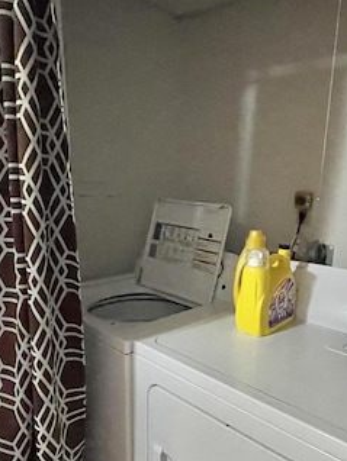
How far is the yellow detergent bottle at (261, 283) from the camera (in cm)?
119.7
